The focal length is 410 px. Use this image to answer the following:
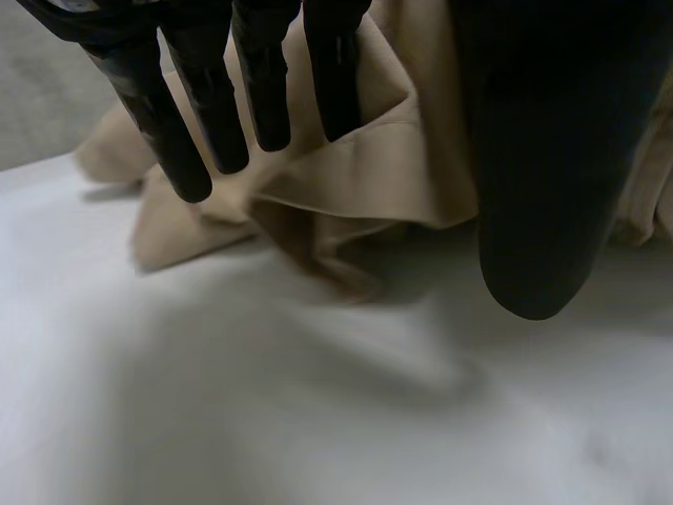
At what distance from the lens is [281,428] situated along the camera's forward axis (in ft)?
0.708

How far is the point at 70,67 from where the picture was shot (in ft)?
1.794

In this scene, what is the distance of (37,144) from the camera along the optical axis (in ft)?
1.779

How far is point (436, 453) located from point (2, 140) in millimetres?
616

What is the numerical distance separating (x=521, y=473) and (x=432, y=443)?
41 millimetres

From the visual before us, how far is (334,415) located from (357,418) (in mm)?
12

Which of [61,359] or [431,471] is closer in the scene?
[431,471]

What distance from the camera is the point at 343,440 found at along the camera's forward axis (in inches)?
8.21

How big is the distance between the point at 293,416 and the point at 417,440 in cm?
6.6

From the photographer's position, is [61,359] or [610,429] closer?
[610,429]

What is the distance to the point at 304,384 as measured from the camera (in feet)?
0.771

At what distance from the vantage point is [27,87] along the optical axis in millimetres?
521

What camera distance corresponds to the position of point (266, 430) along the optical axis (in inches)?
8.47

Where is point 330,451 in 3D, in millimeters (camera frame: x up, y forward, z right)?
(-98, 205, -3)

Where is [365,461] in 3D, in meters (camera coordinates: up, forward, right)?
(-0.100, 0.200, 0.014)

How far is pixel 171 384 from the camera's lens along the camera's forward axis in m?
0.241

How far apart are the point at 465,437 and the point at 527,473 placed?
3.1cm

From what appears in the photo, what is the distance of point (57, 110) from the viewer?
54.9cm

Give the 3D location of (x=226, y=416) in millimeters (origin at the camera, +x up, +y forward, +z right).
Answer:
(-87, 223, -60)
